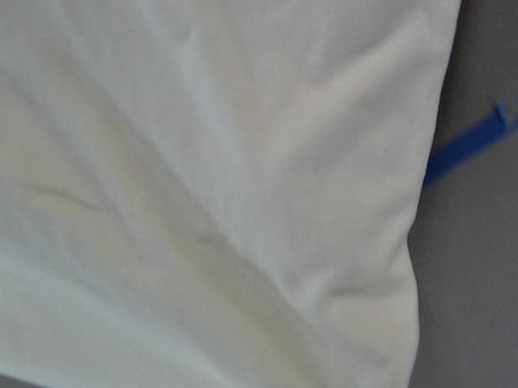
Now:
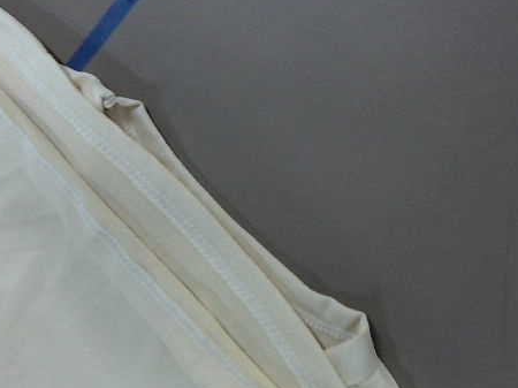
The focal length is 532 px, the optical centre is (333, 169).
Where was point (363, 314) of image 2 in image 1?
out of view
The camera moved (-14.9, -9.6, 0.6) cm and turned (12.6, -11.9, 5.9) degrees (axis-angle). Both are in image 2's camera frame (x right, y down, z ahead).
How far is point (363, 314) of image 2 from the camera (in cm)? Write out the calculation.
Same point in image 1: out of view, so can't triangulate
Depth by eye ≈ 24.2 cm
